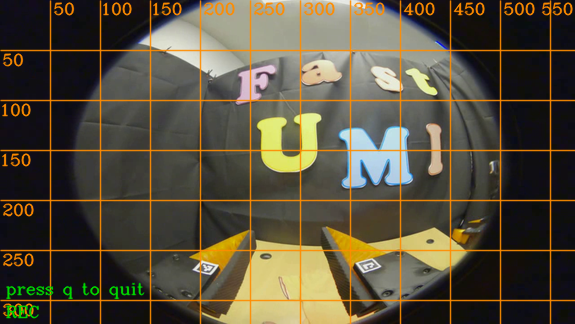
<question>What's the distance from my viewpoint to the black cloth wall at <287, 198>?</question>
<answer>About 64.1 cm</answer>
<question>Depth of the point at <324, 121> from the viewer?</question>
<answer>About 60.9 cm</answer>
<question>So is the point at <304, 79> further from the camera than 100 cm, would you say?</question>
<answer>No</answer>
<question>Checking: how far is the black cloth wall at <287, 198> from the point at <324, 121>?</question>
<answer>About 43.2 cm</answer>
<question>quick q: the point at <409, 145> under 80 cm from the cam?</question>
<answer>Yes</answer>
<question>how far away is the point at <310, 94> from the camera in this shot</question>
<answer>About 62.8 cm</answer>
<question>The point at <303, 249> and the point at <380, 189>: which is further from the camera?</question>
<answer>The point at <303, 249></answer>
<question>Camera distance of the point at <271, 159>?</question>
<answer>About 66.2 cm</answer>
